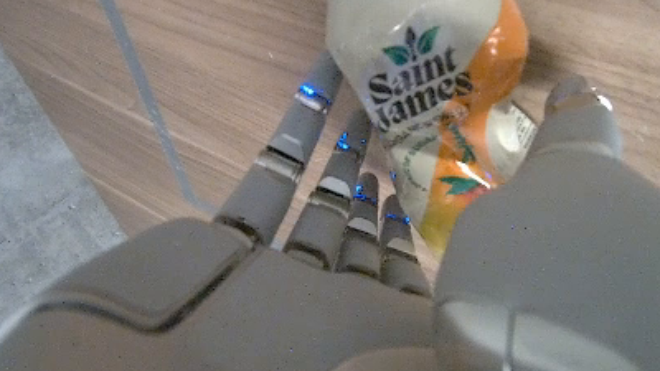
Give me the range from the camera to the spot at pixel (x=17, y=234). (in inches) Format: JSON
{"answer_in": 20}

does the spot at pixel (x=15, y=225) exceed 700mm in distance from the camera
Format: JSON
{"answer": false}

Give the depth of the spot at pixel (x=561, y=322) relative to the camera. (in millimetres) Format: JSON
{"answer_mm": 45}

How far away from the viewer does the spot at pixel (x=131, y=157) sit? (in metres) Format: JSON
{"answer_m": 0.44}

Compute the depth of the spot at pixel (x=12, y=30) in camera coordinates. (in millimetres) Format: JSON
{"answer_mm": 396}

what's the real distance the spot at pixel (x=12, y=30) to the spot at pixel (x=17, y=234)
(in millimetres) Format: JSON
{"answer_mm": 247}

